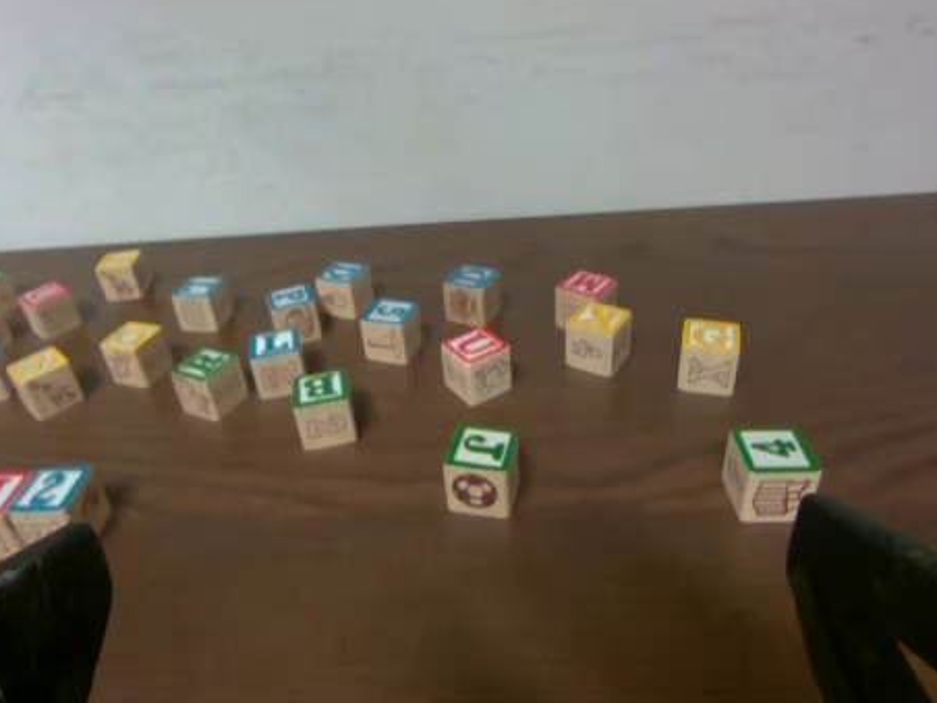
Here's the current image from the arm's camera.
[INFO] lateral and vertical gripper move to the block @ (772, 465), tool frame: Right by 0.15 m / down by 0.10 m
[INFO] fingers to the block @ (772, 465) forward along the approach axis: 0.17 m
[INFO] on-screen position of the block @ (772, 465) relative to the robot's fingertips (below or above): Above
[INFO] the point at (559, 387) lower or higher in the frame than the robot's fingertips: Higher
